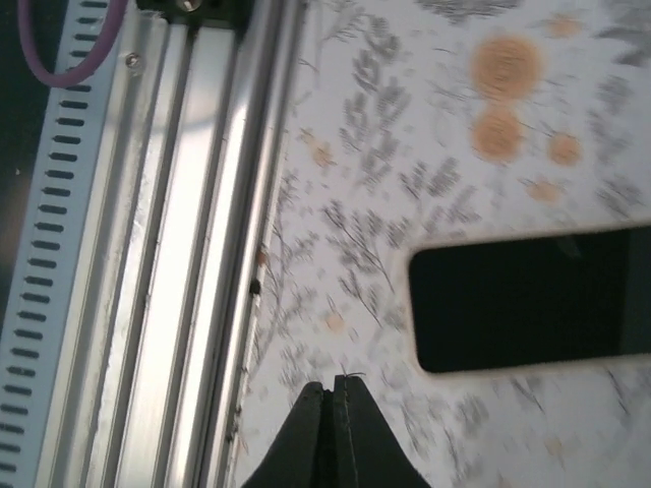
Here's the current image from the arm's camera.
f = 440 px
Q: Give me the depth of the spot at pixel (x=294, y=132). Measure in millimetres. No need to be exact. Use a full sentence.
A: Measured from the camera, the spot at pixel (x=294, y=132) is 262 millimeters away.
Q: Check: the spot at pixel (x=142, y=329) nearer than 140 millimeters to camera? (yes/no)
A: No
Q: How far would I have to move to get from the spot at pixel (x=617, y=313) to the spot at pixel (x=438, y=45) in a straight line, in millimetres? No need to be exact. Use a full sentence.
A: The direct distance between the spot at pixel (x=617, y=313) and the spot at pixel (x=438, y=45) works out to 180 millimeters.
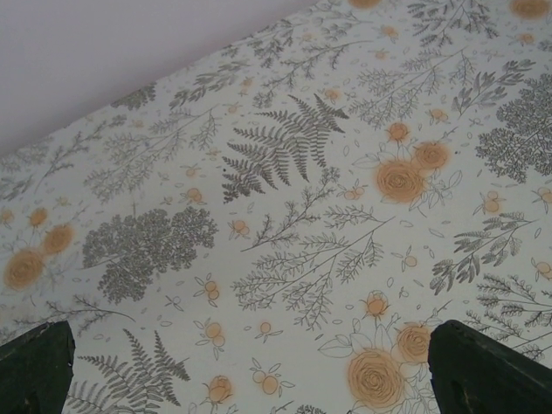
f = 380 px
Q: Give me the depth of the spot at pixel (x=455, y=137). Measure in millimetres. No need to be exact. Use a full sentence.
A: Measured from the camera, the spot at pixel (x=455, y=137) is 376 millimeters away.
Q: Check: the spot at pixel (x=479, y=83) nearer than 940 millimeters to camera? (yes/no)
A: Yes
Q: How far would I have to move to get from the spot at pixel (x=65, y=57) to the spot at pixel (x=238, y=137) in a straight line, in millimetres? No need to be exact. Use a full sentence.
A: The direct distance between the spot at pixel (x=65, y=57) and the spot at pixel (x=238, y=137) works out to 199 millimeters.
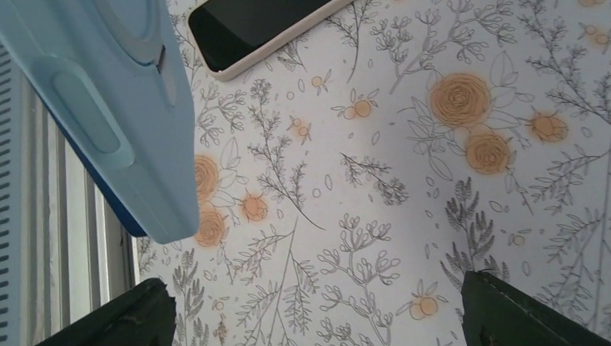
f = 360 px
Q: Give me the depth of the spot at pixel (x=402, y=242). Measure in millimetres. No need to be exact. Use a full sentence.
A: Measured from the camera, the spot at pixel (x=402, y=242) is 232 millimeters away.
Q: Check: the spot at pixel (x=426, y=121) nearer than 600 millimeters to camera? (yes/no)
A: Yes
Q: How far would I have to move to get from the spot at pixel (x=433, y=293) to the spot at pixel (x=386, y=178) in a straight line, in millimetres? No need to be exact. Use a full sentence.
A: The direct distance between the spot at pixel (x=433, y=293) and the spot at pixel (x=386, y=178) works out to 78 millimeters.
